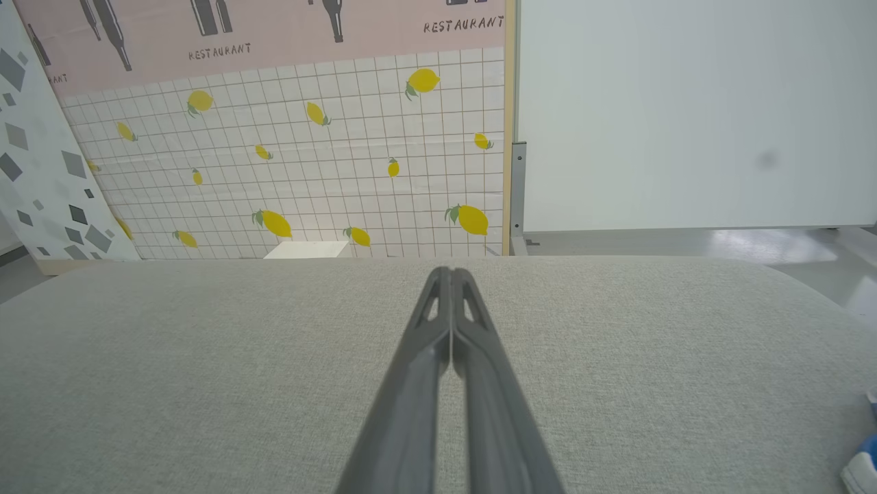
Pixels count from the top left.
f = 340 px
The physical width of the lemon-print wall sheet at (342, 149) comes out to 46.3 cm.
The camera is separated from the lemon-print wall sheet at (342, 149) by 86.8 cm.
